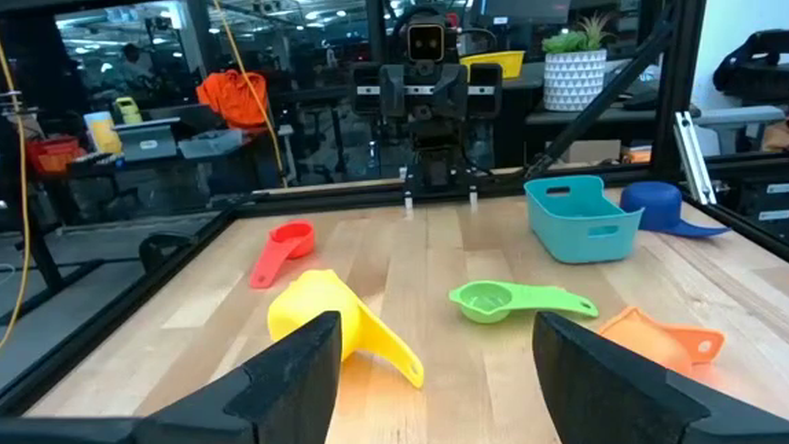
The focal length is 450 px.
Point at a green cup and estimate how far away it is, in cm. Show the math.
Location: (514, 297)
Edge pixels: (451, 302), (591, 302)
Size in the image = 591 - 451 = 140 px
Real size ≈ 13.2 cm
Depth = focal length * real size / size in the image = 450 * 13.2 / 140 = 42.4 cm
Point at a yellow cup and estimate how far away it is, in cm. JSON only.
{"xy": [311, 298], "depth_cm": 34.6}
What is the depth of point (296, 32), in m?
2.93
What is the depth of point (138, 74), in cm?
294.3
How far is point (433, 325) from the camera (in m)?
0.42
